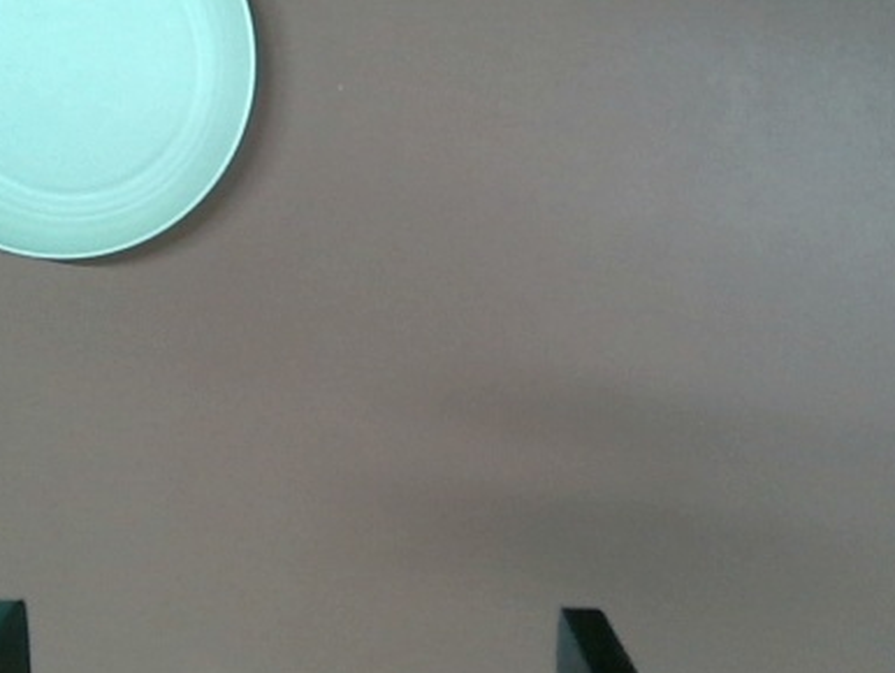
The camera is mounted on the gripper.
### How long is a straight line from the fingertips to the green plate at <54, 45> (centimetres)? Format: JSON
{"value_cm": 44.8}

